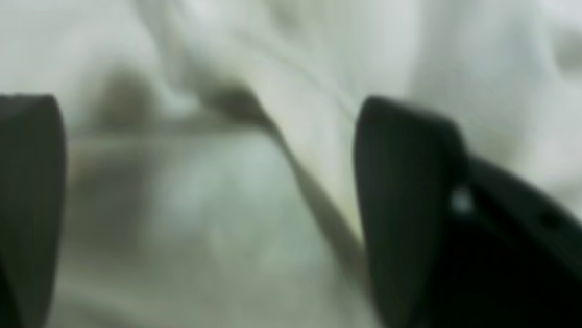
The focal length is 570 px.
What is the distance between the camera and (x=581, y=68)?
22.7 cm

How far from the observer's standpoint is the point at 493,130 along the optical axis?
21.1 cm

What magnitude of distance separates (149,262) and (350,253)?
68mm

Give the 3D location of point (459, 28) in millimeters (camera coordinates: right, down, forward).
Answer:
(58, -48, 215)

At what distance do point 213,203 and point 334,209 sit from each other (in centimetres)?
4.1

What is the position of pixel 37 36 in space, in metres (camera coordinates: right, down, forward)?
(-0.090, -0.045, 0.191)

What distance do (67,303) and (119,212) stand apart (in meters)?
0.034

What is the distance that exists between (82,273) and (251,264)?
5.7cm

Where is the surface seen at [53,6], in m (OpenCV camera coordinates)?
(-0.085, -0.056, 0.194)

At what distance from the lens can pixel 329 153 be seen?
198 mm

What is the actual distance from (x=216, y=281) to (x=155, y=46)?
0.085 meters

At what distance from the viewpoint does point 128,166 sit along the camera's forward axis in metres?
0.187

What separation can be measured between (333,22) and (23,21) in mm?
111

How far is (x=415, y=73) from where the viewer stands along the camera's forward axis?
21.3cm

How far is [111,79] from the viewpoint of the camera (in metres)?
0.195

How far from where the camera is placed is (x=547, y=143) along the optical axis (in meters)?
0.213

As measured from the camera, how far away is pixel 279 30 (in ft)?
0.680

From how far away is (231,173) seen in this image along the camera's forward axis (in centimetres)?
19.3
